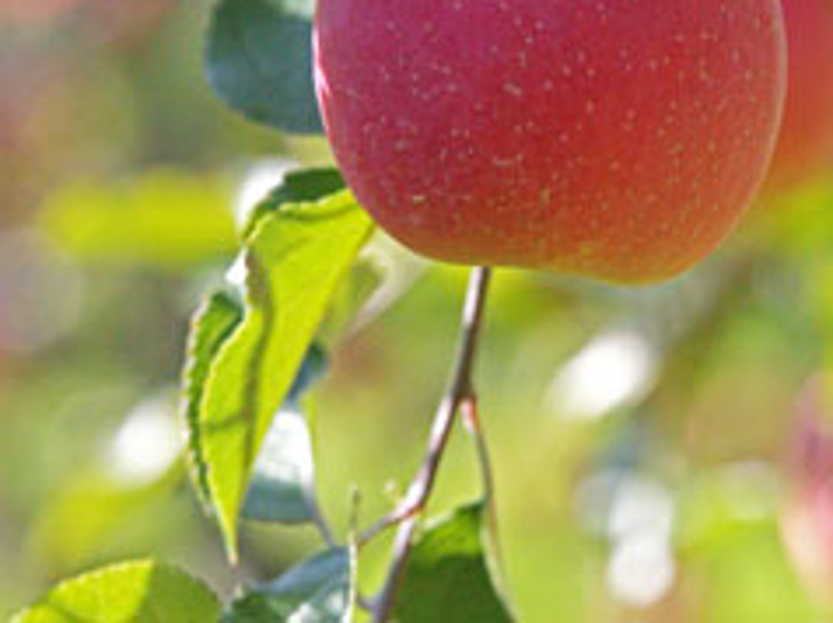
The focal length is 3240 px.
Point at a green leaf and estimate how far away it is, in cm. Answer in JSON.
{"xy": [271, 341], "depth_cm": 56.1}
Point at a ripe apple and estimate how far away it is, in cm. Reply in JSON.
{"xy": [547, 61], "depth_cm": 54.1}
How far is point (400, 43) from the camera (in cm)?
54.1
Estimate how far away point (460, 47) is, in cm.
54.0
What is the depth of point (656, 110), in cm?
54.8
